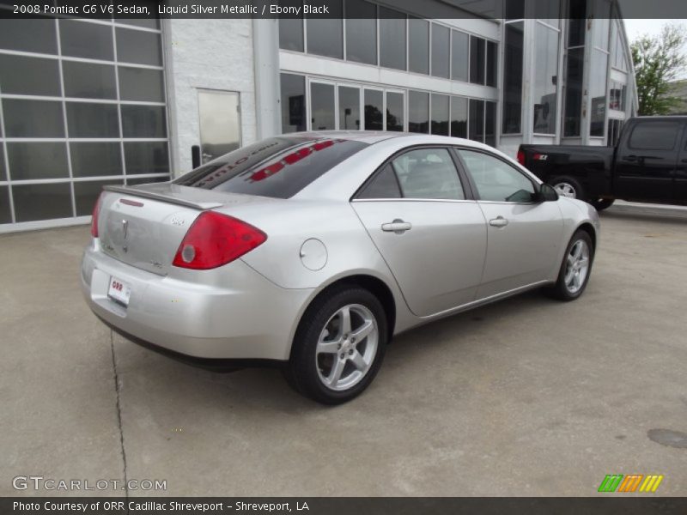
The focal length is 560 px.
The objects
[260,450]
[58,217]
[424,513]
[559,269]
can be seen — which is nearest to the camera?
[424,513]

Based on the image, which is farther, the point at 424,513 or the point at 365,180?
the point at 365,180

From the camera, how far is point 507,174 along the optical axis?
14.8 ft

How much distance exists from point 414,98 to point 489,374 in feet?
44.7

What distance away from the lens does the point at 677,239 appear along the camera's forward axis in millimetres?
8750

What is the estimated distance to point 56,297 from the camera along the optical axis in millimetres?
5312

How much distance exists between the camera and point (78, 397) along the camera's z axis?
3.31 m

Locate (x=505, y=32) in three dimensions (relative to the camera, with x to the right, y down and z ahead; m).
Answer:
(5.65, -7.86, 19.62)

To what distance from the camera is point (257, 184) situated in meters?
3.33

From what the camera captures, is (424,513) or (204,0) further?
(204,0)

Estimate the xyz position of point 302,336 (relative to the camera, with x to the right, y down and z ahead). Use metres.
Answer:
(-0.21, 0.41, 2.93)

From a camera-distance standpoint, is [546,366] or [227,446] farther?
[546,366]

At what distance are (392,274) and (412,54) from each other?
1401cm

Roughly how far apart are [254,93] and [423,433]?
9744 mm

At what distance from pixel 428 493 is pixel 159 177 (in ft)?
31.4

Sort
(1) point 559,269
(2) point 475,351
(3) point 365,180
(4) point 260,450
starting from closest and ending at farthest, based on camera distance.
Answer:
(4) point 260,450 < (3) point 365,180 < (2) point 475,351 < (1) point 559,269

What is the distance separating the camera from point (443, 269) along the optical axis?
3.70m

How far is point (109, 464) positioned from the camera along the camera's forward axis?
2.63 meters

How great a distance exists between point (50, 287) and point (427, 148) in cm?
411

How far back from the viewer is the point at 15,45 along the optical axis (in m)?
8.75

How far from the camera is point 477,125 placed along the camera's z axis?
63.2ft

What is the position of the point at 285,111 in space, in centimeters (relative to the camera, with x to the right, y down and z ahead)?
(-129, -326, 1255)

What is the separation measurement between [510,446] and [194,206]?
1966mm
